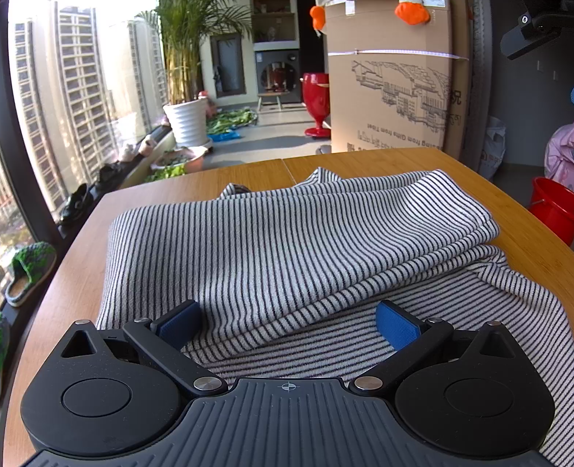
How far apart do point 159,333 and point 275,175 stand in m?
0.261

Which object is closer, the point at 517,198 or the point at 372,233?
the point at 372,233

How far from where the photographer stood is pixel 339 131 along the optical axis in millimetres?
968

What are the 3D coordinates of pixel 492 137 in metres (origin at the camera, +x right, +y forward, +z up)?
(1.137, 1.128, 0.540)

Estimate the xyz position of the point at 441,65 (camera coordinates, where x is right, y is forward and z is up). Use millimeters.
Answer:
(387, 509, 424)

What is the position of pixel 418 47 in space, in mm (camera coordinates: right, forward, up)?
(340, 527, 484)

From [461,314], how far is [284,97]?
384.7 centimetres

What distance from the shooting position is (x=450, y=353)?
0.262 feet

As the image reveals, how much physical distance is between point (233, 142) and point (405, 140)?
1.693 meters

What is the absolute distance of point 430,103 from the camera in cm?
59.1

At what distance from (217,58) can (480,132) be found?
11.282ft

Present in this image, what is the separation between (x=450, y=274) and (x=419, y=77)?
65.8 cm

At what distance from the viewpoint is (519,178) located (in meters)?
1.386

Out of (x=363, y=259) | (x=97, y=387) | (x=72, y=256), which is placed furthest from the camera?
(x=72, y=256)

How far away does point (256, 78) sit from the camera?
11.086 feet

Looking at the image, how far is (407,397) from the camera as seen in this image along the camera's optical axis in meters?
0.051

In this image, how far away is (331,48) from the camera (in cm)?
81.0

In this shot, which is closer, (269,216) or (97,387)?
(97,387)

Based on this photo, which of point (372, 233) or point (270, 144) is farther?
point (270, 144)

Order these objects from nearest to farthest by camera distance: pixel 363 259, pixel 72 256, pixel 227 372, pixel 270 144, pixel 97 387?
pixel 97 387, pixel 227 372, pixel 363 259, pixel 72 256, pixel 270 144

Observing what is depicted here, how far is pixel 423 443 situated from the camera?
3.8 centimetres

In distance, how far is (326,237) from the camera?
0.166m

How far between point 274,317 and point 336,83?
957 mm
